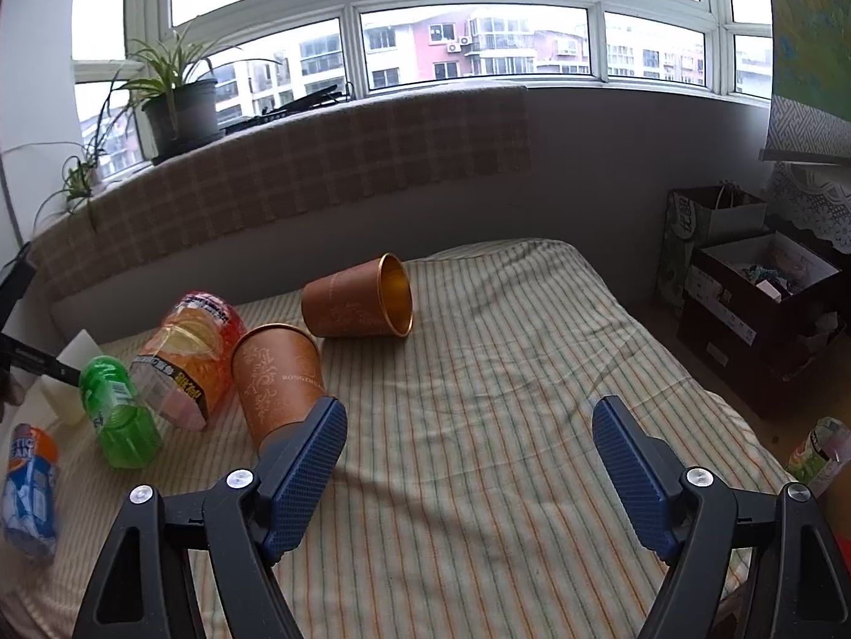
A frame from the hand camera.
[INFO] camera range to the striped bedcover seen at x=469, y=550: 17cm
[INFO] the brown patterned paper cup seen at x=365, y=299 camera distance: 29cm
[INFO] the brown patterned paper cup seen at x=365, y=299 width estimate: 6cm
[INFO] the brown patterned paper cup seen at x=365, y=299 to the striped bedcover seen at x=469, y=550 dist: 19cm
